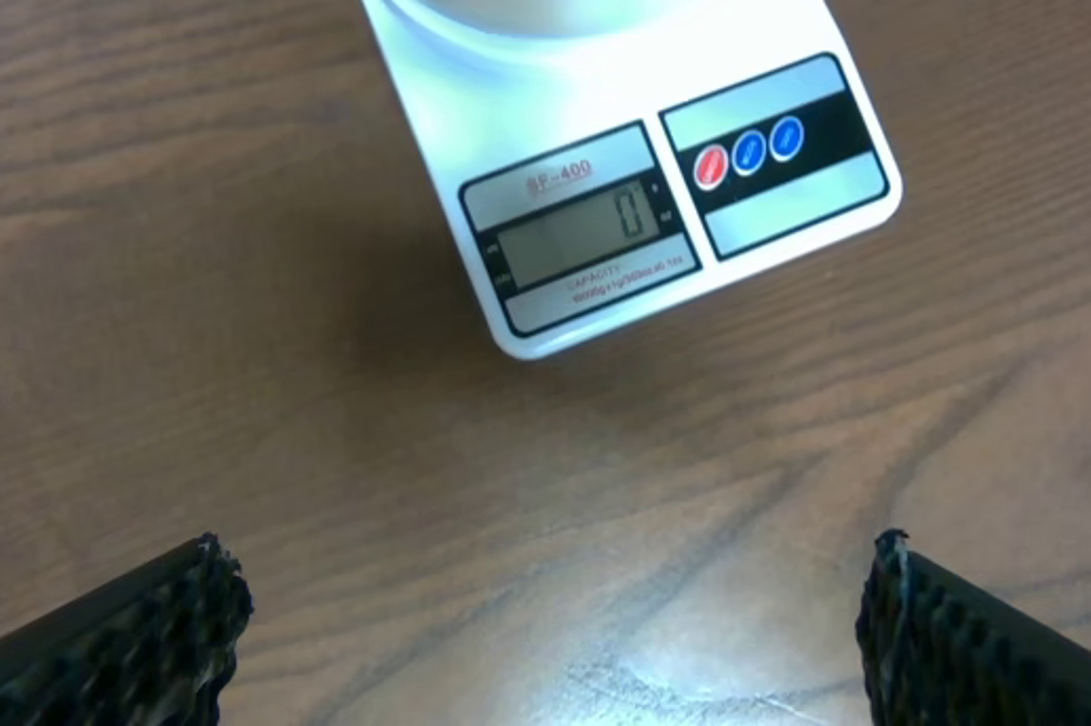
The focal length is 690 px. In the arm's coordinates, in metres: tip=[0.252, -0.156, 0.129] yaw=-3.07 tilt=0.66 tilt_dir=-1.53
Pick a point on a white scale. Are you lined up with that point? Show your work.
White scale: at (659, 155)
Going straight down, the gripper lands at: (543, 533)
Offset right in the picture ≈ 0.037 m
Offset up in the picture ≈ 0.126 m
Picture right, in the arm's axes = (cos(yaw), sin(yaw)) = (cos(-3.07), sin(-3.07)) = (-0.997, -0.072)
Picture up, in the arm's axes = (-sin(yaw), cos(yaw)) = (0.072, -0.997)
Move = offset right · picture right + offset up · picture up = 0.037 · (-0.997, -0.072) + 0.126 · (0.072, -0.997) = (-0.028, -0.128) m
Goal = tip + move = (0.252, -0.156) + (-0.028, -0.128) = (0.224, -0.284) m
Length of the move = √((-0.028)² + (-0.128)²) = 0.131 m
Lined up (within 0.02 m)? 0.131 ≥ 0.02, so no
